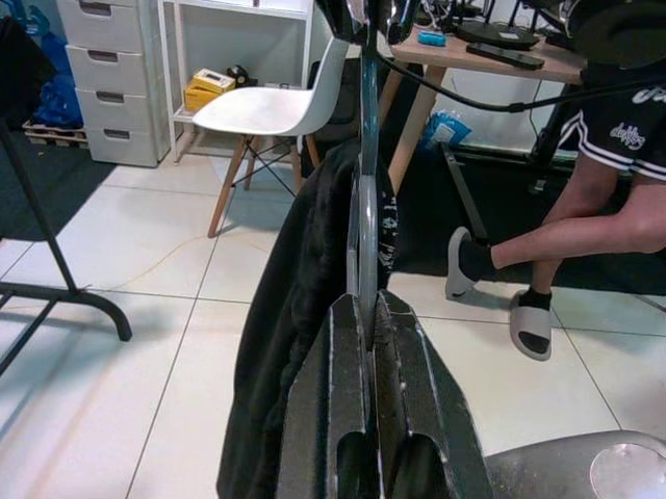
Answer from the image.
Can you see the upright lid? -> no
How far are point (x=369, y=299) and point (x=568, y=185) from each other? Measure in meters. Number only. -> 1.168
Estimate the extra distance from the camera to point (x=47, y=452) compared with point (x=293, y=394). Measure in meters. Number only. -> 0.770
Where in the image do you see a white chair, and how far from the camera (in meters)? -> (x=265, y=109), 1.335 meters
